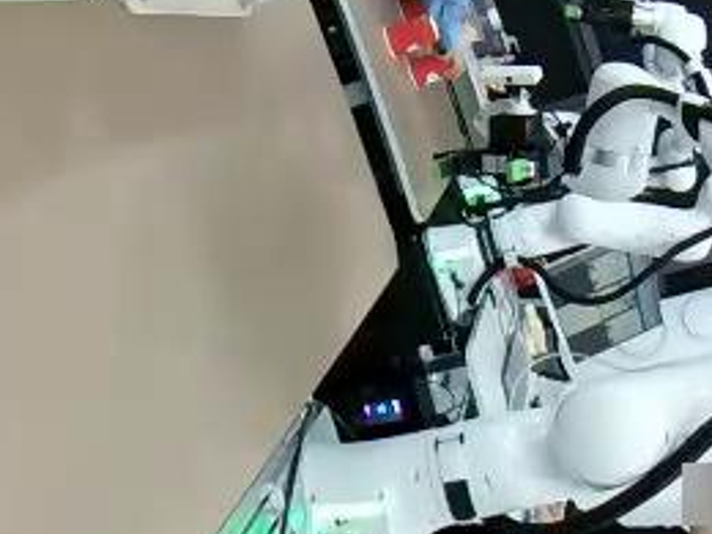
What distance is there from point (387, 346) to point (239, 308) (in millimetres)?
1472

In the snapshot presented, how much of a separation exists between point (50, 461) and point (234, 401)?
0.219 metres

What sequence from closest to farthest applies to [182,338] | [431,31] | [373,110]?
[182,338]
[373,110]
[431,31]

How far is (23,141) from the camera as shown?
46.7 cm

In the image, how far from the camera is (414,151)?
7.089 ft

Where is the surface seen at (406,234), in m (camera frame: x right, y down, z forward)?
(0.105, -0.068, 2.036)

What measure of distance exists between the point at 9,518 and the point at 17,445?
0.034 meters

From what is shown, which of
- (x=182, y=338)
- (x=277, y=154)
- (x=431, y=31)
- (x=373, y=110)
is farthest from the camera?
(x=431, y=31)

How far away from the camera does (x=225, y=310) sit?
2.141 ft

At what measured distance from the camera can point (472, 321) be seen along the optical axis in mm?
2256

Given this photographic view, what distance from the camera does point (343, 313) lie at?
914 mm

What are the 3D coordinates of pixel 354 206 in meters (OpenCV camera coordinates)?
(0.000, -0.065, 1.068)

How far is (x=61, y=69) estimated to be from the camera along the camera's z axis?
0.526m

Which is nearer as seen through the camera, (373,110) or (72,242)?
(72,242)

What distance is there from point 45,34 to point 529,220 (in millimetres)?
1620

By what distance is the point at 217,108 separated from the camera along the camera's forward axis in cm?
74.7

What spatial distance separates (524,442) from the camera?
1.029 m

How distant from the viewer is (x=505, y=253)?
2131mm

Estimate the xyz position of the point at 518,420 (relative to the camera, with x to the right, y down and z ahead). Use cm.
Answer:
(17.7, 16.0, 104.8)

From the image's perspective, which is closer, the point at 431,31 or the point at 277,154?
the point at 277,154

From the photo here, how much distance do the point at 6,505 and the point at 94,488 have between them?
7.0cm

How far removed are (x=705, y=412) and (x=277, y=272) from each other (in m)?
0.465
